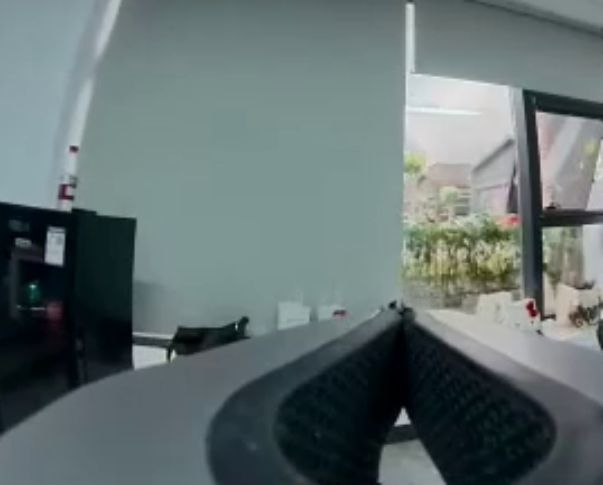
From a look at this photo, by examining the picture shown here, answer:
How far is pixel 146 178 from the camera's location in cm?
183.1

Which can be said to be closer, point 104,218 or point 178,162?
point 104,218

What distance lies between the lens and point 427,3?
1751mm

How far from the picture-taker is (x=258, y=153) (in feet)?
6.02

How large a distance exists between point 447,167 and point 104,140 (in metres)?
2.02

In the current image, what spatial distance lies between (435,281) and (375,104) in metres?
1.17

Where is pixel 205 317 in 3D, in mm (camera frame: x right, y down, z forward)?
(-514, 404, 1912)

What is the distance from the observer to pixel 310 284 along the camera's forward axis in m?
1.91

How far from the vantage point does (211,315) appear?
1.91 meters

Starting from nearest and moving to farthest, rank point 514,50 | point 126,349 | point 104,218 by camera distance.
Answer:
point 104,218 < point 126,349 < point 514,50

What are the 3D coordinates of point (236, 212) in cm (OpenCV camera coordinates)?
(-34.6, -15.4, 186.2)

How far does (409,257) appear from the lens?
6.607 feet

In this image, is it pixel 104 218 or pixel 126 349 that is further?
pixel 126 349

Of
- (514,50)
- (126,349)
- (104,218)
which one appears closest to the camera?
(104,218)

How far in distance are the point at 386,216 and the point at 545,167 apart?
1.30 meters

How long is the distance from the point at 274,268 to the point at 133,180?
0.89 meters

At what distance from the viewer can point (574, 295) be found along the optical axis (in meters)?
1.75

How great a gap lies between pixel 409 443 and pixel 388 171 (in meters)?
1.47

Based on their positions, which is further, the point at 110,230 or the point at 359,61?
the point at 359,61

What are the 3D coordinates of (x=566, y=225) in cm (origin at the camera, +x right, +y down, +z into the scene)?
(188.7, -2.4, 199.0)

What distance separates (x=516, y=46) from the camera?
5.828 feet

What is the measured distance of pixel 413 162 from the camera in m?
1.94

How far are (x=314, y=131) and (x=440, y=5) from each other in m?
1.26
